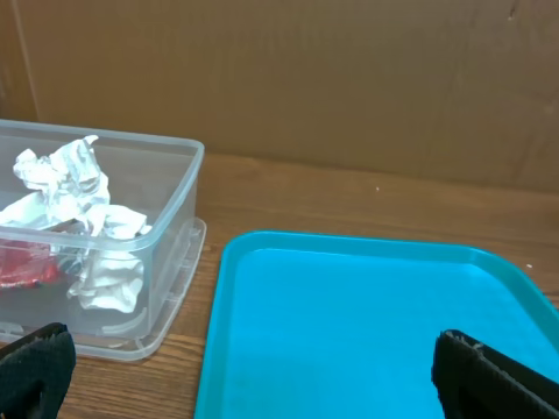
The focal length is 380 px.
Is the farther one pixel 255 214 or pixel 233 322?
pixel 255 214

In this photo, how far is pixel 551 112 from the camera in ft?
1.832

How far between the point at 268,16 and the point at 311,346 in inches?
16.66

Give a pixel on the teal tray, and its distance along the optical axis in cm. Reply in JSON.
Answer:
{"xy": [370, 326], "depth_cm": 33.0}

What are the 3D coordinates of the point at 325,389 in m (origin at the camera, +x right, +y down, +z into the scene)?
(0.032, 0.128, 0.271)

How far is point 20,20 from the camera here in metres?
0.529

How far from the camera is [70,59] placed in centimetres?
55.4

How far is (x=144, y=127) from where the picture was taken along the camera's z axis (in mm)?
602

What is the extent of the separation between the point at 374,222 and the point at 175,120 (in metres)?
0.343

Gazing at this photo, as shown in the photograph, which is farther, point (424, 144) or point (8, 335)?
point (424, 144)

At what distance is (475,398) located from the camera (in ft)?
0.268

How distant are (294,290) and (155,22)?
418 mm

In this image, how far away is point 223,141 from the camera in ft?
1.988

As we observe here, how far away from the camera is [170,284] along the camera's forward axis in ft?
1.054

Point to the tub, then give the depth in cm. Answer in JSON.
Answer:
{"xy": [172, 221], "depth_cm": 26.2}

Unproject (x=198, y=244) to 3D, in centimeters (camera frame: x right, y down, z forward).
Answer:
(-8.4, 3.7, 38.6)

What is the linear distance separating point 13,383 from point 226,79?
0.536 meters

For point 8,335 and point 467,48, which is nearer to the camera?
point 8,335

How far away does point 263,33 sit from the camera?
51.8 cm
